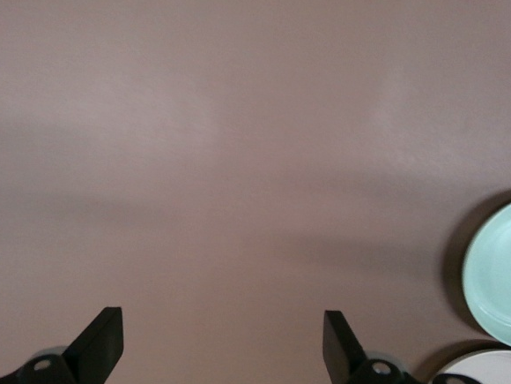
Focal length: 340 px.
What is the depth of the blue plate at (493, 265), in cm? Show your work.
Physical size ≈ 14.5 cm
Edges: (493, 215), (493, 335)
Size in pixels = 335 - 215 = 120 px
Distance from the camera = focal length × physical size / size in pixels = 340 × 14.5 / 120 = 41.1 cm
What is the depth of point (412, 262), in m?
0.426
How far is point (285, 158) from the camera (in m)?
0.416
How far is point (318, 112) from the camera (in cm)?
40.7
